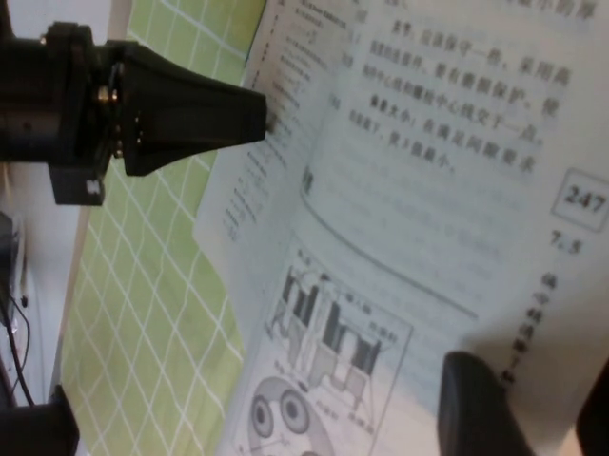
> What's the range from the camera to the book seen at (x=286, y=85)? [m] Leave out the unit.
0.30
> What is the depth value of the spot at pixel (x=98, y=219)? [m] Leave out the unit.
0.57
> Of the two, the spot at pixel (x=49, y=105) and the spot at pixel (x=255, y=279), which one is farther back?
spot at pixel (x=255, y=279)
